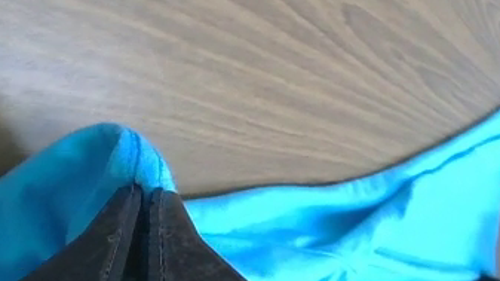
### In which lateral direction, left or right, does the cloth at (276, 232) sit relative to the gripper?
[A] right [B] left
[A]

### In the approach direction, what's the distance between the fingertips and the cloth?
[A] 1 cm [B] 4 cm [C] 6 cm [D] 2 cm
[C]

